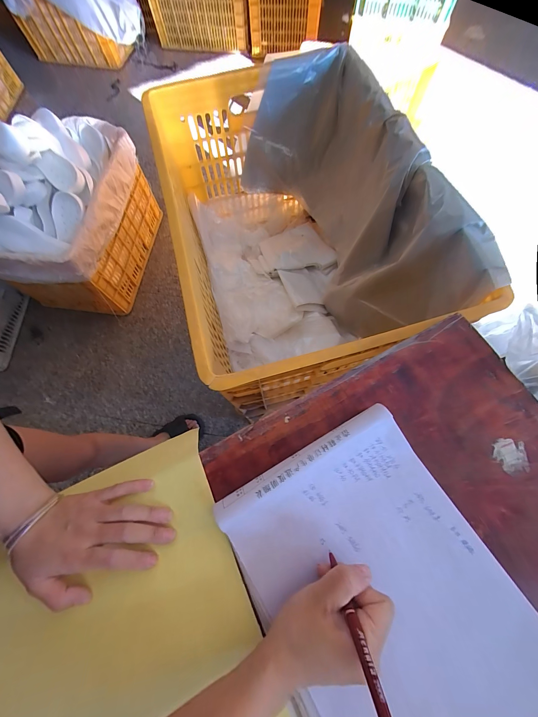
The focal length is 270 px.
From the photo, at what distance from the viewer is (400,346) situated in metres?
0.350

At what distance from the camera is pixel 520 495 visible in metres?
0.292

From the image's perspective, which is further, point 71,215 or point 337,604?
point 71,215

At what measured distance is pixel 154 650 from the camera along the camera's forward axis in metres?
0.263

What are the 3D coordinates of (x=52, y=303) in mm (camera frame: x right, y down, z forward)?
(-1014, -256, 1261)

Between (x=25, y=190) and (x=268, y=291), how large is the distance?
0.904 meters

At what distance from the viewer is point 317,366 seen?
0.399m

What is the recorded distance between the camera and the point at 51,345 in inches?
49.21

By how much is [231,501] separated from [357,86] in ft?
2.763

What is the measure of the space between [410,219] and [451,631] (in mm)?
601

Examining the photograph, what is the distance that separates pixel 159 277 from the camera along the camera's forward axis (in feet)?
4.393

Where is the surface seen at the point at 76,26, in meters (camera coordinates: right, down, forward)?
(-1.031, -1.779, 1.444)

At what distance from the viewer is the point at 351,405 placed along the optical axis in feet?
1.077

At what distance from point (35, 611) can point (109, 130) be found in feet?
4.711

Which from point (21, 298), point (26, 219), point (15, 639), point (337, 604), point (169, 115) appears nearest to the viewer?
point (337, 604)

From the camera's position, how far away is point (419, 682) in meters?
0.237

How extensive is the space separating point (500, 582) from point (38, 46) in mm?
3065

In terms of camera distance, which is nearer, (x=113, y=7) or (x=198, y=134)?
(x=198, y=134)

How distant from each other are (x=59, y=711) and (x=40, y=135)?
1.343m

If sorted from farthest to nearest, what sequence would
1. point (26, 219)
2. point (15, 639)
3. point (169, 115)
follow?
point (26, 219) > point (169, 115) > point (15, 639)

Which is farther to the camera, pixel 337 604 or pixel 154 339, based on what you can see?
pixel 154 339

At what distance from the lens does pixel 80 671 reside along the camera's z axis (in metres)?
0.260

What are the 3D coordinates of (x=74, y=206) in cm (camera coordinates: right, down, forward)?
(-69.3, -54.3, 96.1)
